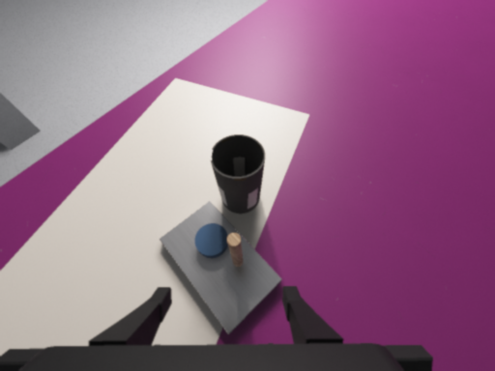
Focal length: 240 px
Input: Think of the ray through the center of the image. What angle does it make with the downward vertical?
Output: 31°
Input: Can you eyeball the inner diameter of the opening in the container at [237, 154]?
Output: 0.05m
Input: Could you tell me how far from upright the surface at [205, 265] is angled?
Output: 90°
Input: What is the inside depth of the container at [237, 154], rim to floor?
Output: 0.07m
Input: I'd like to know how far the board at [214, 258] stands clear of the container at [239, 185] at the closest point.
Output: 0.01m
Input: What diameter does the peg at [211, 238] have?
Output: 0.03m
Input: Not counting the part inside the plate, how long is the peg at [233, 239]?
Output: 0.07m
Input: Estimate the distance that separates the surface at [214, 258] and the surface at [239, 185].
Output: 0.08m
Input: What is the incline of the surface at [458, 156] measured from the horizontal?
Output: 0°
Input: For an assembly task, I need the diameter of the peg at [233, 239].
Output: 0.01m
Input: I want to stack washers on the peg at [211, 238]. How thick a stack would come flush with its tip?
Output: 0.01m
